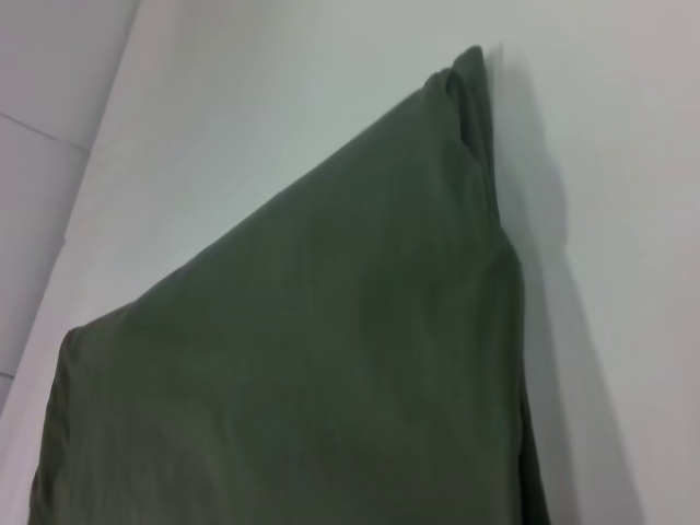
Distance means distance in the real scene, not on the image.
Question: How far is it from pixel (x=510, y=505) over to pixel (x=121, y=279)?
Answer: About 0.549 m.

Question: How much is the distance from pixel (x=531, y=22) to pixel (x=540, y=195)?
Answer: About 0.095 m.

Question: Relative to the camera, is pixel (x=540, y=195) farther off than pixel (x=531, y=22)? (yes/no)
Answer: No.

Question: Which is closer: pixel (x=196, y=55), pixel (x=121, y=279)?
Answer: Pixel (x=121, y=279).

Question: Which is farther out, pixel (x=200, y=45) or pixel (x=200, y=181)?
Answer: Pixel (x=200, y=45).

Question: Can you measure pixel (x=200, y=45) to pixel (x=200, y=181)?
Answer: About 0.286 m.

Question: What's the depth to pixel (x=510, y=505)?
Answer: About 0.212 m.

